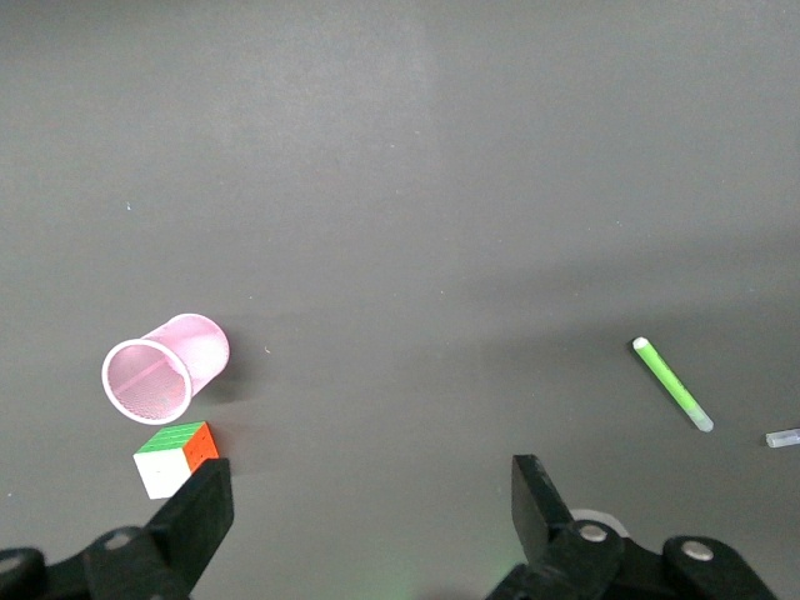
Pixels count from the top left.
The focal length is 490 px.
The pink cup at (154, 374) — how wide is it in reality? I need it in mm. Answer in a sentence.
The real width of the pink cup at (154, 374) is roughly 86 mm.

